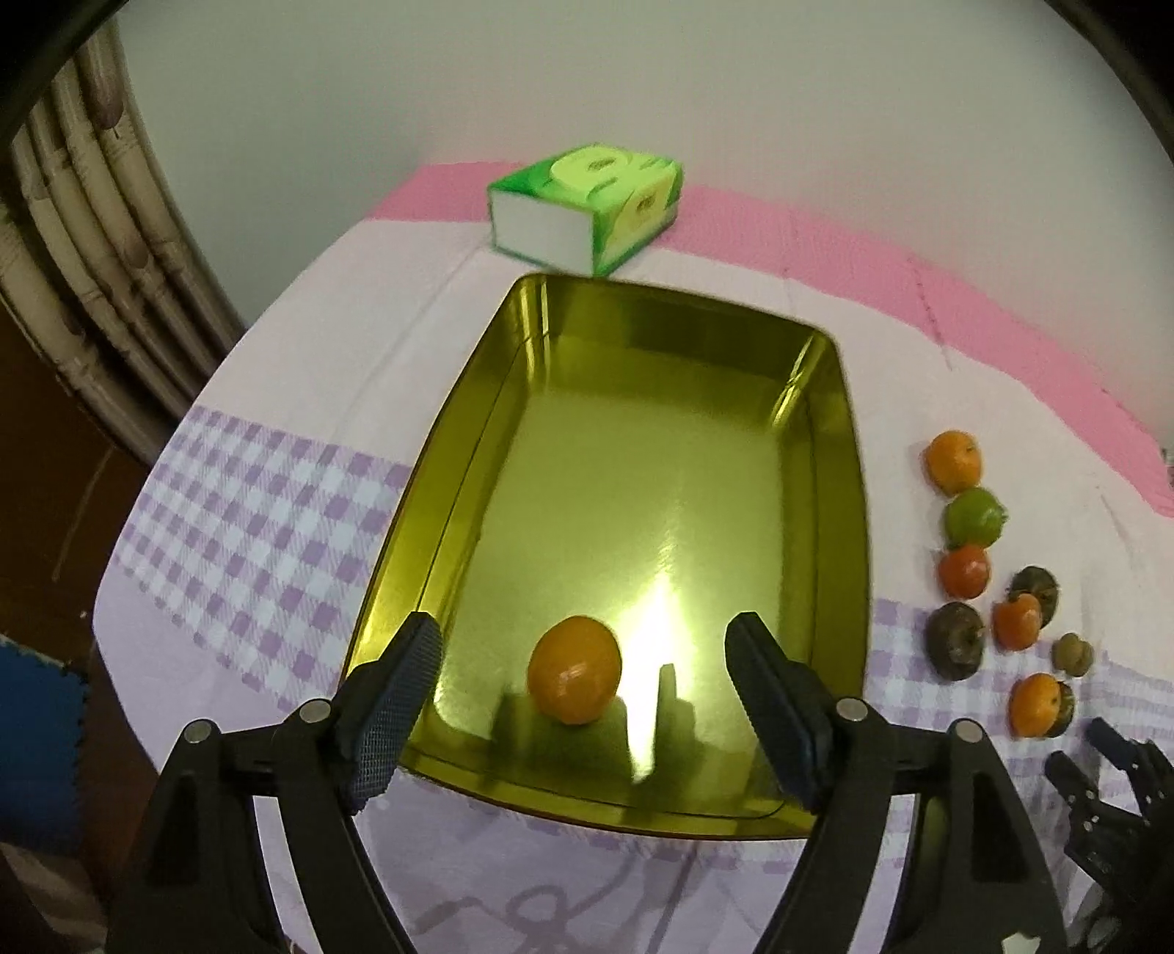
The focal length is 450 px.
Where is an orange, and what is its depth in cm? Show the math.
Pixel: (572, 677)
Edges: (534, 649), (616, 690)
Apparent span = sqrt((616 - 534)^2 + (690 - 649)^2) = 92 px
Actual span: about 3.3 cm
Distance from the camera = focal length * actual span / apparent span = 450 * 3.3 / 92 = 16.1 cm
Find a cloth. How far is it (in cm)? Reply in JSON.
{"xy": [246, 551], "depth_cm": 19.9}
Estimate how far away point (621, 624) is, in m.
0.187
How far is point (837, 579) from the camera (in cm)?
17.1
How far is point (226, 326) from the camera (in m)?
0.763
